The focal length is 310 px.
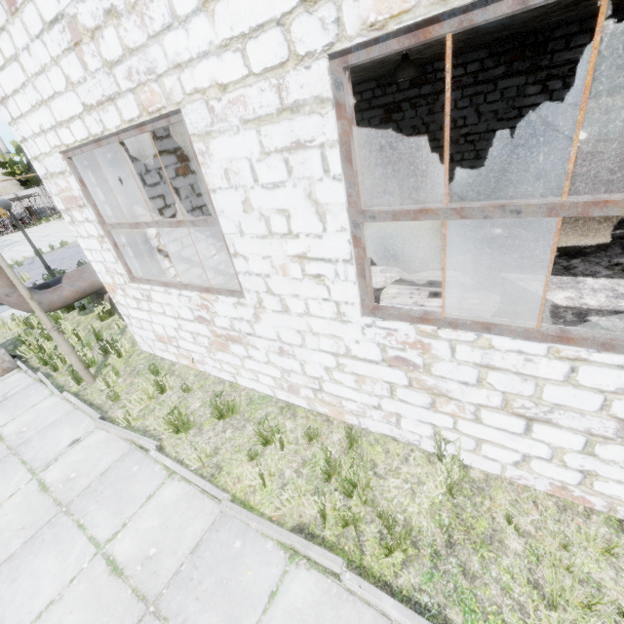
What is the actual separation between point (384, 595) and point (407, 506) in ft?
2.74

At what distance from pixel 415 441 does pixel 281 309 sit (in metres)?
2.26

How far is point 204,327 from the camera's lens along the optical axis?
16.3ft

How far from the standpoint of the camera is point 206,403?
5.16 metres

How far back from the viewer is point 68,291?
816 centimetres

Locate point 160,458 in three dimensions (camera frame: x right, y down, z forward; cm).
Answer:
(-204, 198, 421)

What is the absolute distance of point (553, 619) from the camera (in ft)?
7.80

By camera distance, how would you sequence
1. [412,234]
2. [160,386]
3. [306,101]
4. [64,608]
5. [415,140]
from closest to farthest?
1. [306,101]
2. [64,608]
3. [160,386]
4. [412,234]
5. [415,140]

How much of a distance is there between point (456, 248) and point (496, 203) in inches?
231

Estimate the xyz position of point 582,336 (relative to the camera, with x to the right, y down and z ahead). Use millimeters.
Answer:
(1951, 179, 2250)

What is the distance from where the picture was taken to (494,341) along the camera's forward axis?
8.38 ft

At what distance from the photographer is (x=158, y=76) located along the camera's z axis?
114 inches

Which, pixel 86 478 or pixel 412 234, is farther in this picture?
pixel 412 234

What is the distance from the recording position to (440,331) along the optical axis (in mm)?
2771

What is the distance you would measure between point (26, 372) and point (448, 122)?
1307cm

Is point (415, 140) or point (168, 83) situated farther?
point (415, 140)

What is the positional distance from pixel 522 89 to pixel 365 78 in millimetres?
4210

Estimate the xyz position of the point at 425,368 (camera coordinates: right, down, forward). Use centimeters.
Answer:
(112, 55, 307)

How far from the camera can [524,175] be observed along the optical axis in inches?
365

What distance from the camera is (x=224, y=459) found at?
416cm

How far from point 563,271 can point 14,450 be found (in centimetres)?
994

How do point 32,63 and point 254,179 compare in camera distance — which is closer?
point 254,179

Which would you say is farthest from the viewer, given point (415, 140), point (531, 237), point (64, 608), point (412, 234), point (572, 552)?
point (415, 140)
